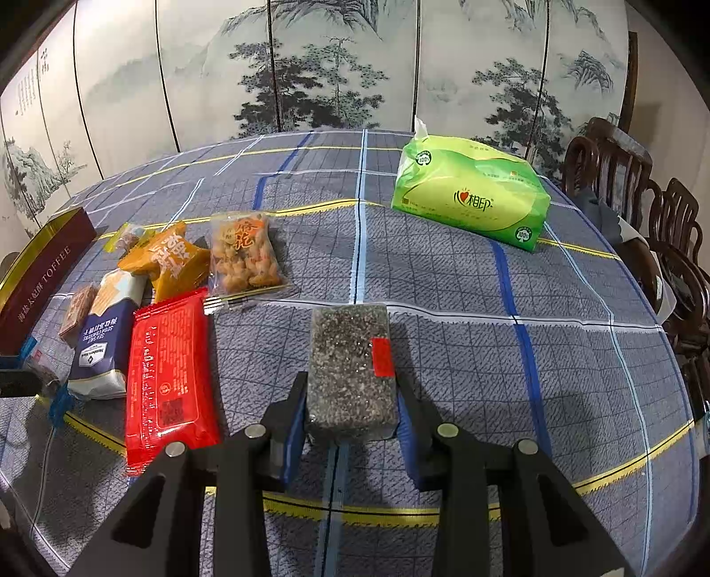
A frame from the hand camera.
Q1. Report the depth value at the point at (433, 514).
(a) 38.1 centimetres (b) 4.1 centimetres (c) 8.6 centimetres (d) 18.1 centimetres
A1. c

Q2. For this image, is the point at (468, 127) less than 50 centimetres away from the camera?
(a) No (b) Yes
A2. a

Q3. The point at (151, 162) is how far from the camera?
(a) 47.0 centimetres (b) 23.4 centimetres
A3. a

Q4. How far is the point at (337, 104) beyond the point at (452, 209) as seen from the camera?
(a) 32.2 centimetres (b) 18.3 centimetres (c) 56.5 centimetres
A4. c

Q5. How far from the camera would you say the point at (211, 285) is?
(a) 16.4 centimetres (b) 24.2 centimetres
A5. a

